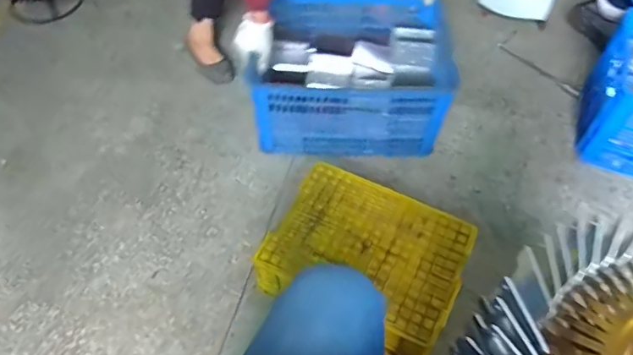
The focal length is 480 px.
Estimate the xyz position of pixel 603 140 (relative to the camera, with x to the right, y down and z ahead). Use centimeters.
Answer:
(65.9, -8.4, 108.7)

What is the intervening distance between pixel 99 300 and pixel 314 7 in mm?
836

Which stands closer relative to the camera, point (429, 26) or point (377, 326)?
point (377, 326)

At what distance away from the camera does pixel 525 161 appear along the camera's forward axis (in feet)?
3.954

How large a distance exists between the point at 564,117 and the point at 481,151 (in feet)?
0.816

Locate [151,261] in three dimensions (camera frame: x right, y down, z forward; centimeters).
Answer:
(-36.5, 18.7, 108.5)

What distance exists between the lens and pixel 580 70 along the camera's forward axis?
1316mm

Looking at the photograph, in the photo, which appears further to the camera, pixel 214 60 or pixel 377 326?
pixel 214 60

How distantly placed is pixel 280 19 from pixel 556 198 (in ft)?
2.605

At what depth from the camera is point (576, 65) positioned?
1329 millimetres

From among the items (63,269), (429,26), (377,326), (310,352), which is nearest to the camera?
(310,352)

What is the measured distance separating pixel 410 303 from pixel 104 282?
2.123ft

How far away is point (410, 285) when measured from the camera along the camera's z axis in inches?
35.81

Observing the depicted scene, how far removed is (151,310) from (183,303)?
6.6 centimetres

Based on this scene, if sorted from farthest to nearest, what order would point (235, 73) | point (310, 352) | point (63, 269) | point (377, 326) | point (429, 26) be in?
point (235, 73)
point (429, 26)
point (63, 269)
point (377, 326)
point (310, 352)

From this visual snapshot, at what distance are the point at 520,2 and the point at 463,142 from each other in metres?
0.440

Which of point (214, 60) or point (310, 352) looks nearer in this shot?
point (310, 352)

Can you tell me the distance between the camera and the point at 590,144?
3.699ft

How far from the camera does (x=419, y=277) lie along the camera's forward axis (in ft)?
3.044

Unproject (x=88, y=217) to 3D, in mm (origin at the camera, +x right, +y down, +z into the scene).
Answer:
(-519, 92, 1124)

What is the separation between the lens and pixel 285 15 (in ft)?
3.941

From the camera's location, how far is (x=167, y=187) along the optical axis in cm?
118.4

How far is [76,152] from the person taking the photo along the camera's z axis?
121.2 centimetres
